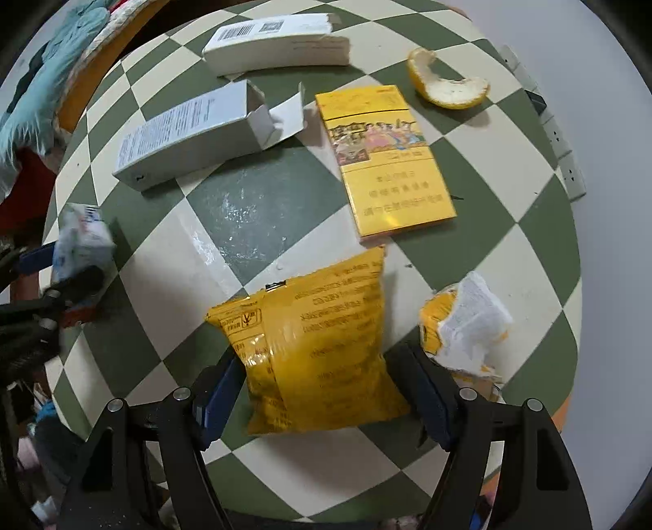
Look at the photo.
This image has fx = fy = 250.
Input: Which is closer: the spot at column 188, row 106, the spot at column 126, row 398?
Output: spot at column 188, row 106
Input: What's the z-distance of the spot at column 144, row 265 from the camera? Use cm. Just the number.
Output: 14.9
Input: Give the depth of the spot at column 185, row 380 relative to the camera. Use cm. Just the number.
Output: 14.0
